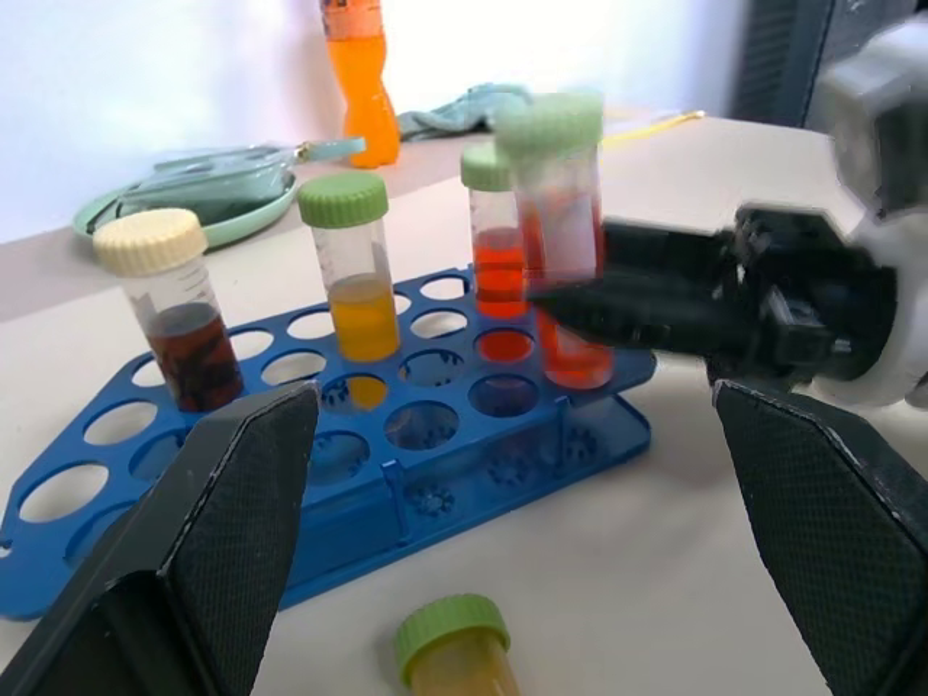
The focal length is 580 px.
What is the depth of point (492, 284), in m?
0.267
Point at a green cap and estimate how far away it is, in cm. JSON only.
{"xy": [350, 199], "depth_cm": 21.0}
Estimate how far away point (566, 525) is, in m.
0.225
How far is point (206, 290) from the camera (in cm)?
21.6
